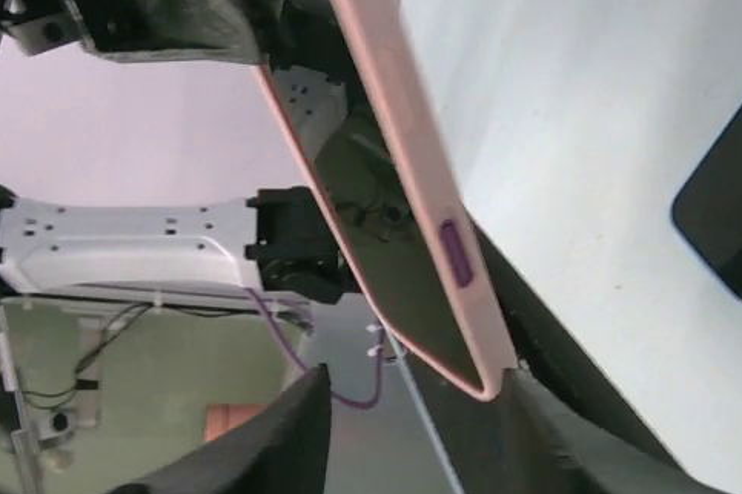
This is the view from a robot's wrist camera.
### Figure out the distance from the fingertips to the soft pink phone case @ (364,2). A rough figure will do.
about 8 cm

